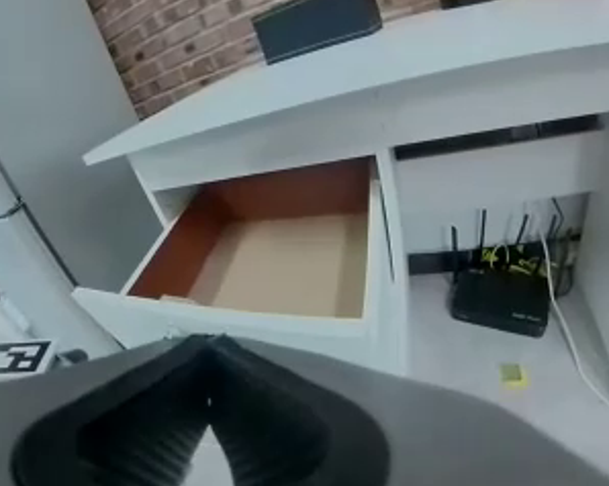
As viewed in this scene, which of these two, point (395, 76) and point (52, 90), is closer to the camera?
point (395, 76)

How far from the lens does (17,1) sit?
0.37 meters

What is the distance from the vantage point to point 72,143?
0.59 meters

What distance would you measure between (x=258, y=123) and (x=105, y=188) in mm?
628

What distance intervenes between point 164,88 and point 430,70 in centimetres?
88.6

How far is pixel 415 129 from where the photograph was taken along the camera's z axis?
0.916ft

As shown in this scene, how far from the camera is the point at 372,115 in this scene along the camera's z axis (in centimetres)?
27.4

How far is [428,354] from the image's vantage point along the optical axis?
2.586ft

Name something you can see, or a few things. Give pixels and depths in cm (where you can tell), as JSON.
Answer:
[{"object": "router", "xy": [501, 286]}, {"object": "open drawer", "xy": [266, 254]}, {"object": "dark box", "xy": [317, 21], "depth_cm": 42.9}]

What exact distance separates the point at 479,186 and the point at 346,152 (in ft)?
2.03

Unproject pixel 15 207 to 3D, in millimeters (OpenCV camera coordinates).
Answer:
(-592, -51, 456)

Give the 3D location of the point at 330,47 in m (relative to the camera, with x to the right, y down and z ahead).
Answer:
(0.056, -0.305, 0.442)

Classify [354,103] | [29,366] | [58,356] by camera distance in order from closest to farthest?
[29,366]
[58,356]
[354,103]

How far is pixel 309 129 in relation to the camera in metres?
0.29

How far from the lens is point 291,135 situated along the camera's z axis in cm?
30.0

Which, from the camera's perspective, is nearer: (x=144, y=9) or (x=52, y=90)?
(x=52, y=90)

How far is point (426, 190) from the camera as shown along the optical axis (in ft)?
2.63

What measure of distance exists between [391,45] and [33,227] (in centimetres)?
74.1
